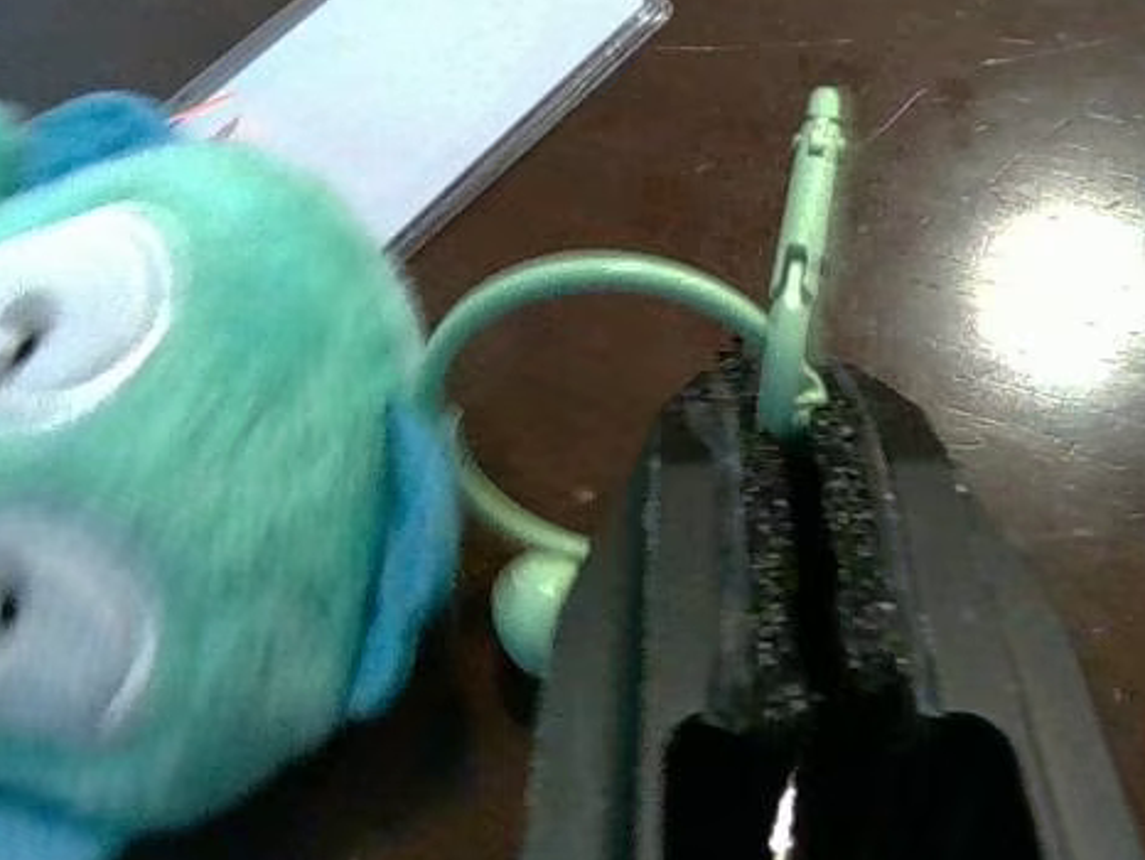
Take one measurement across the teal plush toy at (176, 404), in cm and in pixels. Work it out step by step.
Actual span ~ 7.1 cm
Edge pixels: (176, 141), (176, 826)
Span in pixels = 826 - 141 = 685 px
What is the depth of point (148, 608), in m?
0.09
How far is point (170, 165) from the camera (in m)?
0.11
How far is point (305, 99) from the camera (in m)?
0.17
